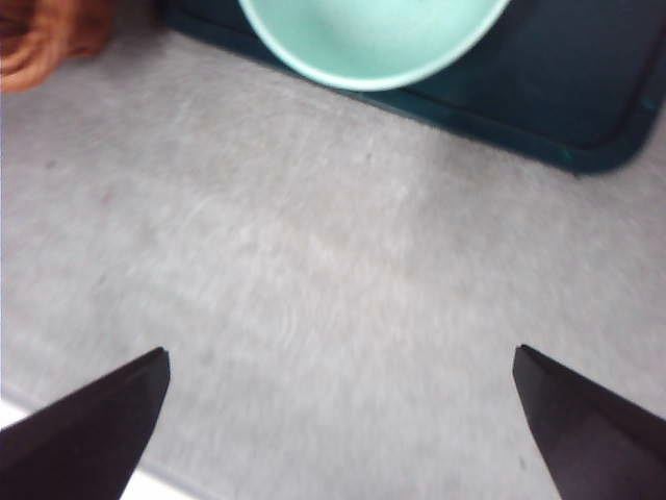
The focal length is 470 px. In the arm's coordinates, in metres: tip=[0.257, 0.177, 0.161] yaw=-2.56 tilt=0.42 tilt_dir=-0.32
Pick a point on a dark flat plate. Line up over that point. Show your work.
Dark flat plate: pixel (583, 94)
Spot straight below the gripper: (407, 292)
Error right in the picture ≈ 0.081 m
Error up in the picture ≈ 0.099 m
Picture right, in the arm's axes = (cos(yaw), sin(yaw)) = (cos(-2.56), sin(-2.56)) = (-0.836, -0.549)
Picture up, in the arm's axes = (-sin(yaw), cos(yaw)) = (0.549, -0.836)
Move = error right × picture right + error up × picture up = 0.081 × (-0.836, -0.549) + 0.099 × (0.549, -0.836) = (-0.013, -0.127) m
New position = tip + move = (0.257, 0.177) + (-0.013, -0.127) = (0.244, 0.050) m
Length of the move = √((-0.013)² + (-0.127)²) = 0.128 m
Lined up before the move (within 0.02 m)? 0.128 ≥ 0.02, so no
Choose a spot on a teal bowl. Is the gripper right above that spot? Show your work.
Teal bowl: pixel (369, 36)
Spot straight below the gripper: (407, 292)
Error right in the picture ≈ -0.019 m
Error up in the picture ≈ 0.131 m
Picture right, in the arm's axes = (cos(yaw), sin(yaw)) = (cos(-2.56), sin(-2.56)) = (-0.836, -0.549)
Picture up, in the arm's axes = (-sin(yaw), cos(yaw)) = (0.549, -0.836)
Move = error right × picture right + error up × picture up = -0.019 × (-0.836, -0.549) + 0.131 × (0.549, -0.836) = (0.088, -0.099) m
New position = tip + move = (0.257, 0.177) + (0.088, -0.099) = (0.345, 0.078) m
Length of the move = √(0.088² + (-0.099)²) = 0.132 m
Lined up (within 0.02 m)? 0.132 ≥ 0.02, so no
